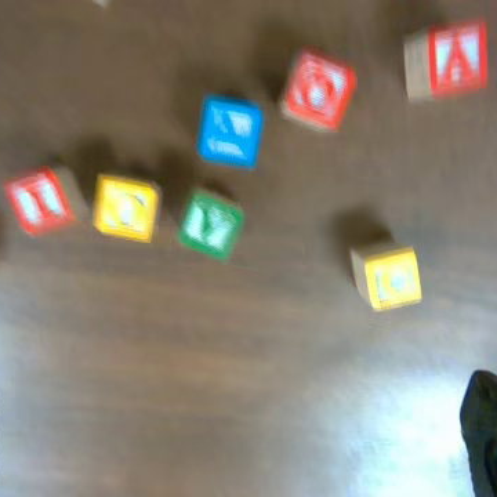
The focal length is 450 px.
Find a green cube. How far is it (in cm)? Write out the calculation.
Pixel: (216, 216)
Edges: (201, 250), (222, 198)
Size in the image = √((222 - 201)² + (250 - 198)²) = 56 px
Real size ≈ 3.3 cm
Depth = focal length · real size / size in the image = 450 · 3.3 / 56 = 26.5 cm
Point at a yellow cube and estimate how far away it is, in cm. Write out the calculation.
Pixel: (126, 202)
Edges: (95, 203), (157, 213)
Size in the image = √((157 - 95)² + (213 - 203)²) = 63 px
Real size ≈ 3.5 cm
Depth = focal length · real size / size in the image = 450 · 3.5 / 63 = 25.0 cm
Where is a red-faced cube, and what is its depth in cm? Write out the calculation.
Pixel: (316, 97)
Edges: (306, 123), (330, 61)
Size in the image = √((330 - 306)² + (123 - 61)²) = 66 px
Real size ≈ 3.4 cm
Depth = focal length · real size / size in the image = 450 · 3.4 / 66 = 23.2 cm
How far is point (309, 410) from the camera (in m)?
0.322
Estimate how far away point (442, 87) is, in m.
0.239
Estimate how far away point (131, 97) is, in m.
0.271
